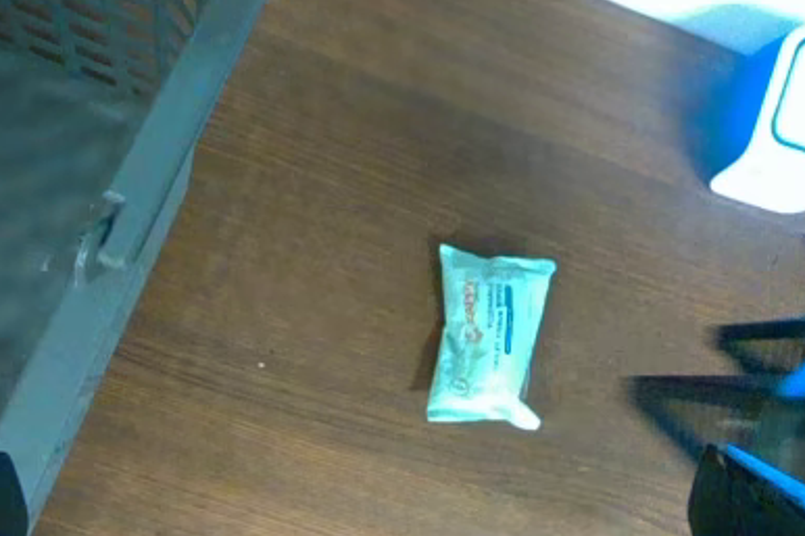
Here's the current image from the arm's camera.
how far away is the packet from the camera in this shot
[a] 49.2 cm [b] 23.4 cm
a
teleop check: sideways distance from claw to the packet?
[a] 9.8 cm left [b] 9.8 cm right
b
